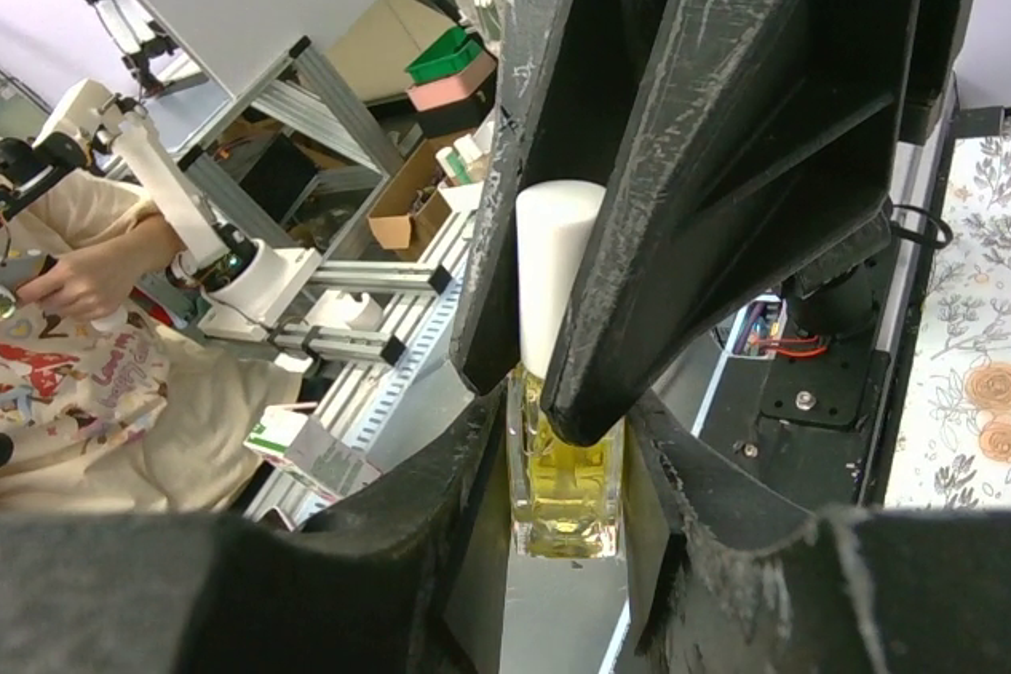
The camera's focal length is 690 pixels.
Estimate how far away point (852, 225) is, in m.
0.13
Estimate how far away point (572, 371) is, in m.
0.10
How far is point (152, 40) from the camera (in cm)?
260.4
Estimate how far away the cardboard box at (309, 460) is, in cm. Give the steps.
Physical size ≈ 4.8 cm
Opposite edges: (297, 479), (328, 433)
Size in pixels = √((328 - 297)² + (479 - 433)²) = 55 px
Depth = focal length × physical size / size in pixels = 690 × 4.8 / 55 = 60.2 cm
